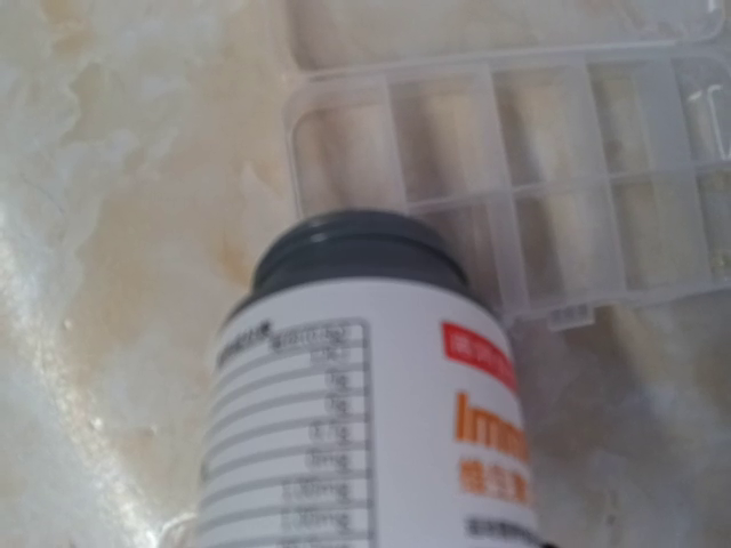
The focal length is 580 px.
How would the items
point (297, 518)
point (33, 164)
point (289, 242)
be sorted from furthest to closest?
point (33, 164) > point (289, 242) > point (297, 518)

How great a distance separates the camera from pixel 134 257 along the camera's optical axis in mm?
148

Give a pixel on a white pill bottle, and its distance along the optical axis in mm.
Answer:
(355, 389), 80 mm

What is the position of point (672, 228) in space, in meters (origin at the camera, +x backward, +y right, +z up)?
(-0.157, 0.091, 0.013)

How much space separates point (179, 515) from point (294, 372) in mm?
92

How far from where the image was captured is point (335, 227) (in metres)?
0.102

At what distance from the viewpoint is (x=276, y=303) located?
9.2 centimetres

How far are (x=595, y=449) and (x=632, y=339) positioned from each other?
0.108 feet

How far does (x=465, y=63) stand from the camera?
0.153 meters

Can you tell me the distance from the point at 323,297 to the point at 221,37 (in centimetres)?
9.7

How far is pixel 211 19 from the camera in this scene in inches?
5.88

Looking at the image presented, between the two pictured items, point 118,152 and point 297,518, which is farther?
point 118,152

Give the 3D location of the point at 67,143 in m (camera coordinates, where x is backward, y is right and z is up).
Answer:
(-0.147, -0.080, 0.036)

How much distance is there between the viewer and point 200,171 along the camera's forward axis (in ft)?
0.490

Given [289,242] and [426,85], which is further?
[426,85]

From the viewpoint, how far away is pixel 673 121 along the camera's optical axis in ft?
0.516

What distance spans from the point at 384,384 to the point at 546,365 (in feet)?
0.290

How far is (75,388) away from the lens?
0.483ft
